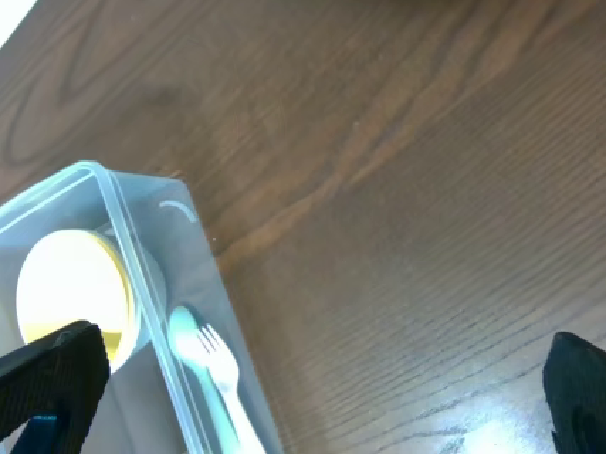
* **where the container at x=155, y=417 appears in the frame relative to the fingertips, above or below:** below
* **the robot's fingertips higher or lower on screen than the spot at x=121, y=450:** higher
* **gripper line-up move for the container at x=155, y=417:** left by 0.148 m and down by 0.277 m
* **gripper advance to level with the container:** 0.216 m
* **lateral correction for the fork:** left
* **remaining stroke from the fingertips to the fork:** 0.213 m
